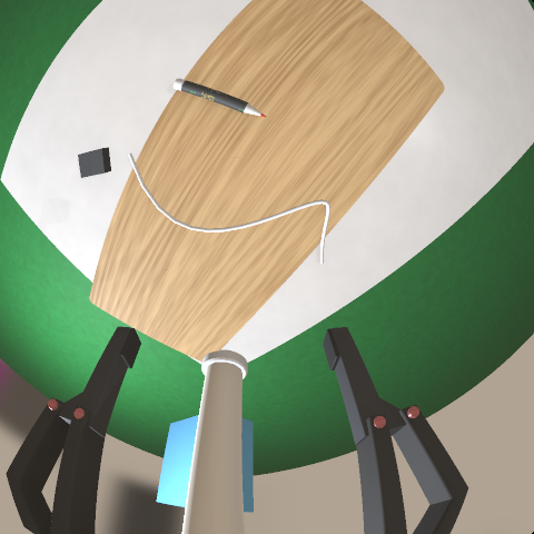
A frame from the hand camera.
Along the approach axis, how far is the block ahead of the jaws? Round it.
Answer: Looks like 0.21 m.
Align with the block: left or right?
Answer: Left, no doubt.
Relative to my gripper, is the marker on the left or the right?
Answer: Left.
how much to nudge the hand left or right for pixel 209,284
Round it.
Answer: Should be 0.05 m to the left.
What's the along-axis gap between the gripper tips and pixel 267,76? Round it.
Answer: 0.22 m.
